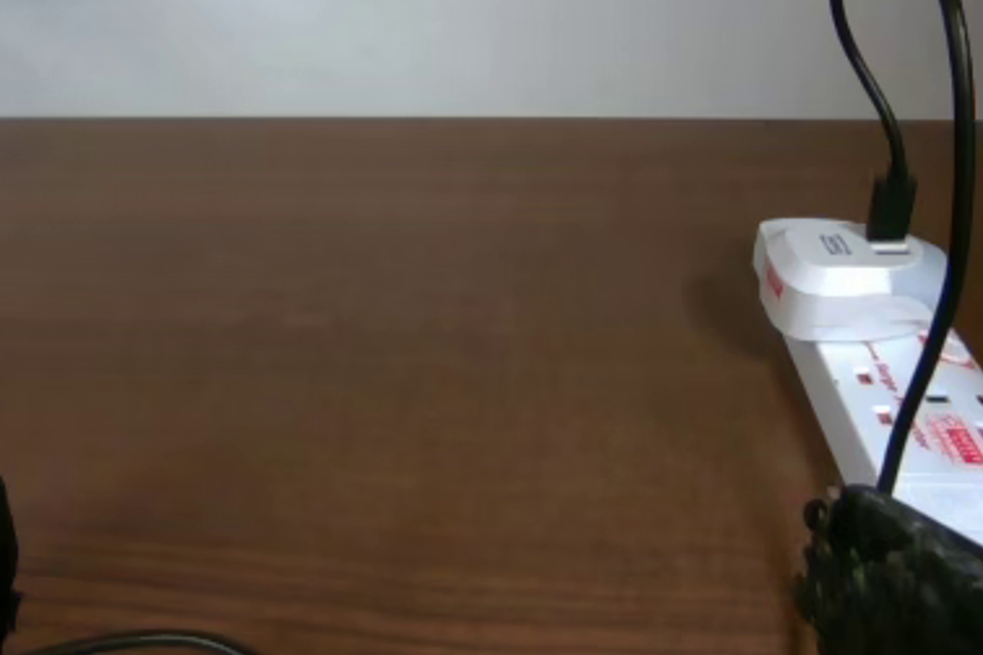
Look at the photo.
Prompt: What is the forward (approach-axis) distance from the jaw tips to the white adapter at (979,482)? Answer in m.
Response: 0.147 m.

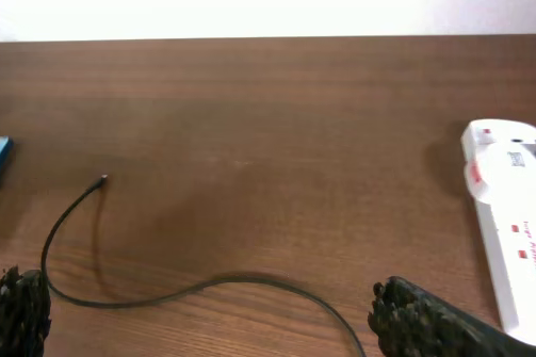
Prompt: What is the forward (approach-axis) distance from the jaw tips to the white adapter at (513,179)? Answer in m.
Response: 0.174 m.

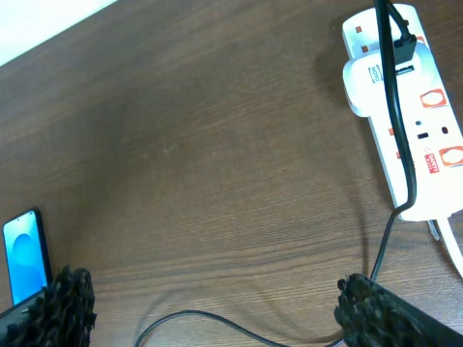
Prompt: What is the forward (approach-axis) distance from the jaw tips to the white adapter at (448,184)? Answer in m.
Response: 0.165 m.

